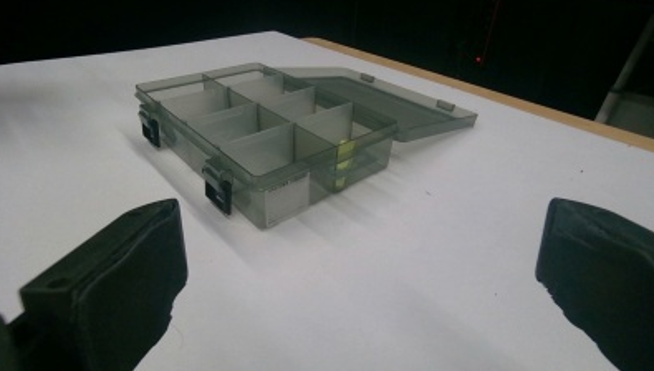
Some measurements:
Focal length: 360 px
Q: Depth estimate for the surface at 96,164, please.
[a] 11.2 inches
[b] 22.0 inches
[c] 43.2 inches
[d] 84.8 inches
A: a
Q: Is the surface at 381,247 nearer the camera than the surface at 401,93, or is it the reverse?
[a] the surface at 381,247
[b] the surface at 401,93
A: a
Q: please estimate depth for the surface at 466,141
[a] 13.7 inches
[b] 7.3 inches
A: a
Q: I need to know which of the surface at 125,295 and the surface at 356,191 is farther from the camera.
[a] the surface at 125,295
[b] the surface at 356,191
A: b
